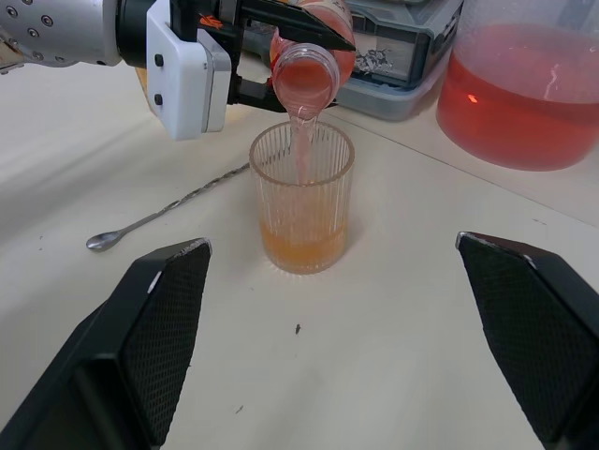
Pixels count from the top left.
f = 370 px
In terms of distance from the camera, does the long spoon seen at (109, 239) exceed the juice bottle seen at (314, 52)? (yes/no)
yes

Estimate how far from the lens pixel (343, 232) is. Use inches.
10.7 in

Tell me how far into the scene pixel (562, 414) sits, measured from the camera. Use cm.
6.5 cm

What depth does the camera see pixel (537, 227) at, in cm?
30.7 cm

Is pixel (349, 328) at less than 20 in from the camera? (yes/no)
yes

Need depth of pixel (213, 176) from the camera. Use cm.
35.2 cm

